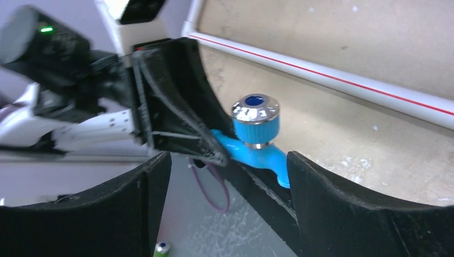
Operator: If a level laser beam moves upward across the image from its bottom, which of the blue spout or the ribbed knob does it cross first?
Robot: the blue spout
Operator: Calling sorted(objects, key=lambda o: o.y) on pixel coordinates with y pointing down, which is last, the ribbed knob or the blue faucet?
Robot: the blue faucet
